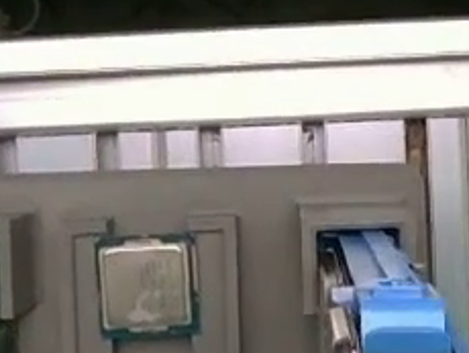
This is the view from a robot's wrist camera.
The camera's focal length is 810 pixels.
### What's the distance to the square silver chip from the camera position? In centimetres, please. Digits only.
29.3

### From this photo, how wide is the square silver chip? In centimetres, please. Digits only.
3.4

